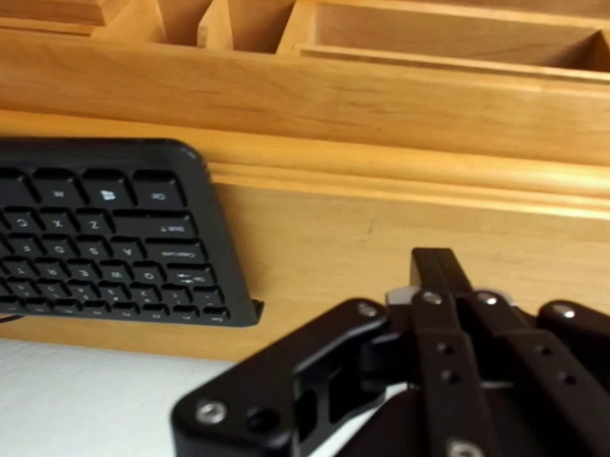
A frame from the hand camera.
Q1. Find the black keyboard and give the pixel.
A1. <63, 231>

